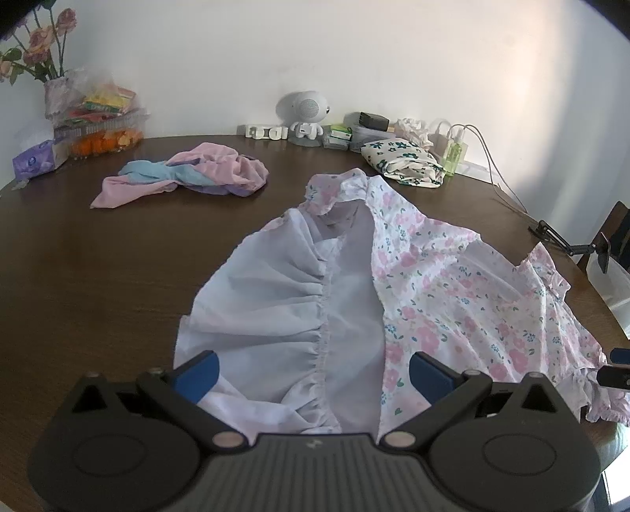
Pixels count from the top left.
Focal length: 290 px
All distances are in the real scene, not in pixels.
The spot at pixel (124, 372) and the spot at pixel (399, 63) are 80.4 centimeters apart.
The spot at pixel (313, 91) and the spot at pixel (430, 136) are 33.6 centimeters apart.
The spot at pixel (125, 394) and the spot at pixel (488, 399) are 11.6 centimeters apart.
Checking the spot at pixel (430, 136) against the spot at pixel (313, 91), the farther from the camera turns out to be the spot at pixel (430, 136).
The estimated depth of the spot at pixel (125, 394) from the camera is 7.5 centimeters.
